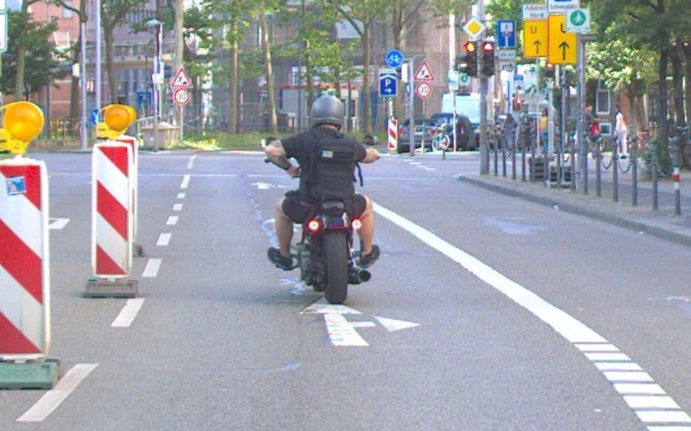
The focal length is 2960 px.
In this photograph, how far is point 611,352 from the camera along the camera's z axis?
1865cm

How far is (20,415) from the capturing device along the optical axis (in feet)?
49.0

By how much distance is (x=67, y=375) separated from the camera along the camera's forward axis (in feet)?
51.7

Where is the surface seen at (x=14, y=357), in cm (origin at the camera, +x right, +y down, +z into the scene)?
(-200, 85, 1803)

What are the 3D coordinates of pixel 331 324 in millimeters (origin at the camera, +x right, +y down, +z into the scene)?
(-99, 766, 20983)

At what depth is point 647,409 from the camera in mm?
15133

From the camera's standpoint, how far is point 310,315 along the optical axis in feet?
72.1

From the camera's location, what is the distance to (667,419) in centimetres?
1473

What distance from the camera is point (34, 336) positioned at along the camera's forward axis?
64.7 ft

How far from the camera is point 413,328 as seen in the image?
2075 cm

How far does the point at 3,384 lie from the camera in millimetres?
15850

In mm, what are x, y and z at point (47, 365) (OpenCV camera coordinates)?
(-1597, 798, 15960)
